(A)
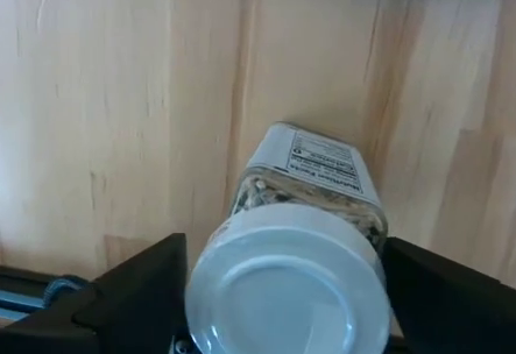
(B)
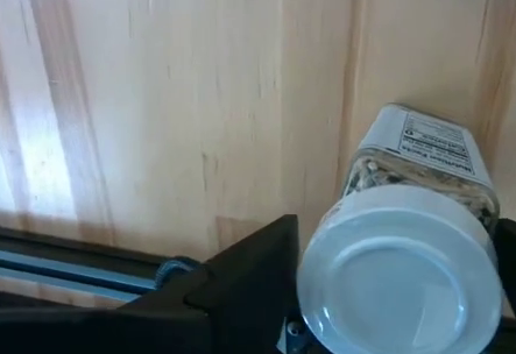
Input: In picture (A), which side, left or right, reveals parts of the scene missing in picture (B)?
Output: Right
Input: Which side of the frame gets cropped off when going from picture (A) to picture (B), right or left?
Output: Right
